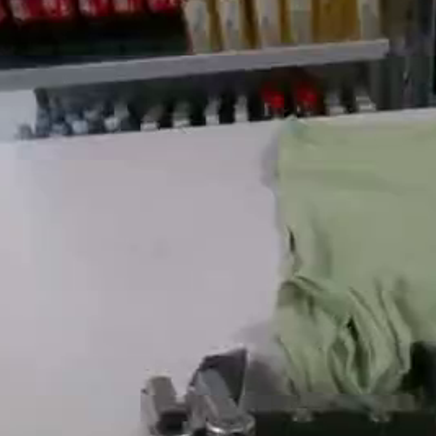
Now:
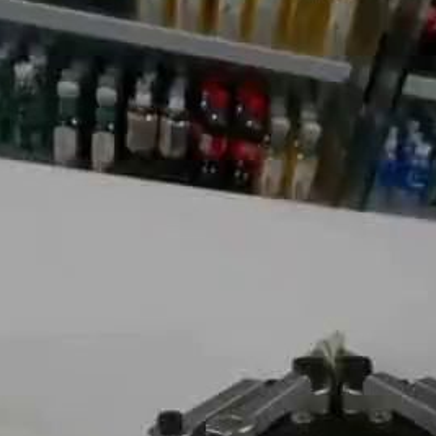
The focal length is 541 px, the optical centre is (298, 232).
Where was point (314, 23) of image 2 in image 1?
[346, 11]
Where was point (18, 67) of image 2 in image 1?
[107, 121]
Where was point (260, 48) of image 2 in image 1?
[302, 47]
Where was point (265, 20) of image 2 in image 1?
[301, 21]
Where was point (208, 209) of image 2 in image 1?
[256, 134]
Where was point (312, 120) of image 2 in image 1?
[366, 102]
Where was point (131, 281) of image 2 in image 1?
[199, 180]
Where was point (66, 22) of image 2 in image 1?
[136, 70]
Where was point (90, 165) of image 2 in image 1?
hidden
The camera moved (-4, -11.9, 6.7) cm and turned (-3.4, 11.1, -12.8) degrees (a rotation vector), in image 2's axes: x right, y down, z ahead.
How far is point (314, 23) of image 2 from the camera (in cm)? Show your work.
Same point in image 1: (346, 11)
Lens distortion: small
Without the rotation = (346, 11) rotated by (3.4, -11.1, 12.8) degrees = (294, -21)
Disparity in y = -21 - 23 = -44 px
Pixels from centre = -21 - 232 = -253 px
Depth = (focal length * move down - pixels from centre * move ahead) / disparity = (541 * (-11.9) - (-253) * 6.7) / (-44) = (-6437.9 - (-1695.1)) / (-44) = -4742.8 / (-44) = 107.8 cm
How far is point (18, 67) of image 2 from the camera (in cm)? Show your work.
Same point in image 1: (107, 121)
Lens distortion: small
Without the rotation = (107, 121) rotated by (3.4, -11.1, 12.8) degrees = (13, 19)
Disparity in y = 19 - 67 = -48 px
Pixels from centre = 19 - 232 = -213 px
Depth = (focal length * move down - pixels from centre * move ahead) / disparity = (541 * (-11.9) - (-213) * 6.7) / (-48) = (-6437.9 - (-1427.1)) / (-48) = -5010.8 / (-48) = 104.4 cm
